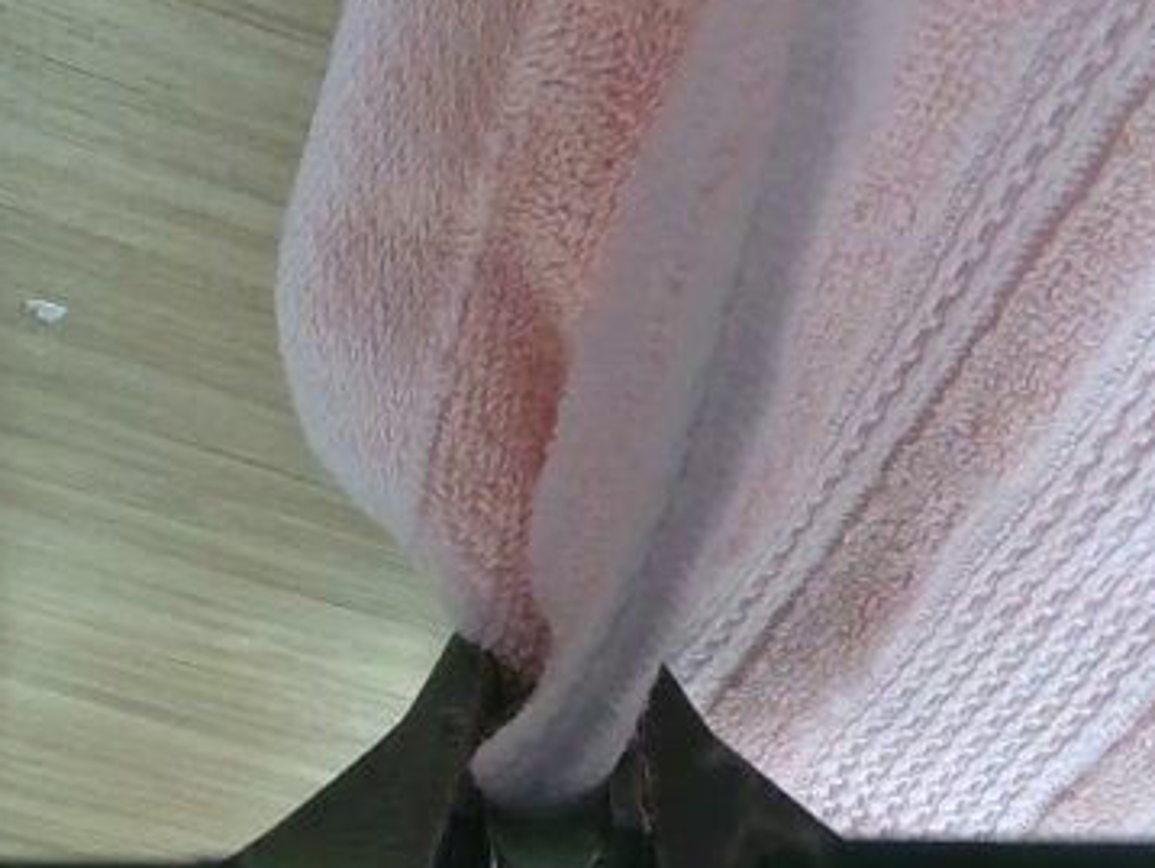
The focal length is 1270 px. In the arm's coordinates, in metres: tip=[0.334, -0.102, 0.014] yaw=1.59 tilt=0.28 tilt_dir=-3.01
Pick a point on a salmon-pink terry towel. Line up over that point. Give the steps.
Salmon-pink terry towel: at (953, 250)
Where the gripper would land: (558, 655)
Offset right in the picture ~ 0.038 m
Offset up in the picture ~ 0.052 m
Picture right, in the arm's axes = (cos(yaw), sin(yaw)) = (cos(1.59), sin(1.59)) = (-0.019, 1.000)
Picture up, in the arm's axes = (-sin(yaw), cos(yaw)) = (-1.000, -0.019)
Move = offset right * picture right + offset up * picture up = 0.038 * (-0.019, 1.000) + 0.052 * (-1.000, -0.019) = (-0.053, 0.037) m
New position = tip + move = (0.334, -0.102) + (-0.053, 0.037) = (0.281, -0.065) m
Length of the move = sqrt((-0.053)**2 + 0.037**2) = 0.065 m
Already lined up (within 0.02 m)? 0.065 >= 0.02, so no
